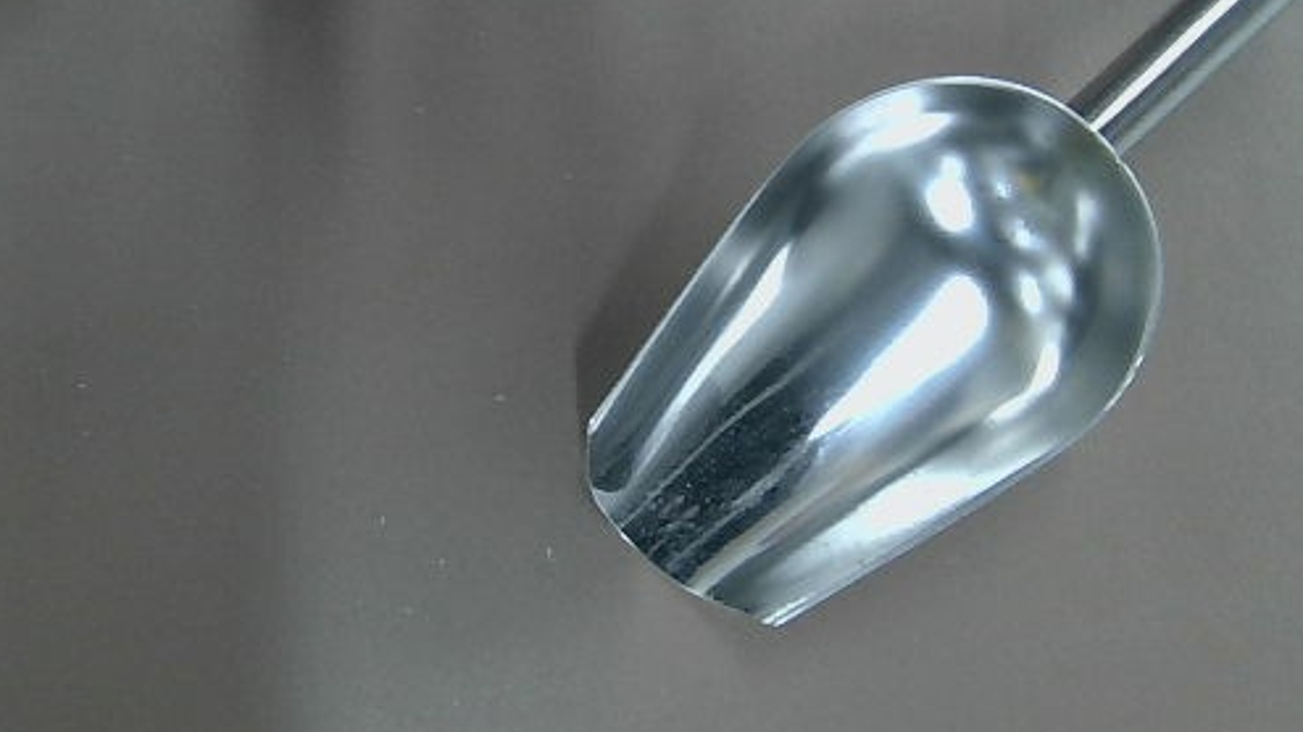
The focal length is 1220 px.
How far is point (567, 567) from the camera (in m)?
0.32
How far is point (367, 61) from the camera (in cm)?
31.6
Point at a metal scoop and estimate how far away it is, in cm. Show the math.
Pixel: (875, 359)
Opposite edges: (922, 79), (1125, 386)
Span in pixels = √((1125 − 922)² + (386 − 79)²) = 368 px
Physical span ≈ 8.9 cm
Depth = focal length × physical span ÷ span in pixels = 1220 × 8.9 ÷ 368 = 29.5 cm
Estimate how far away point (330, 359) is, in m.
0.31
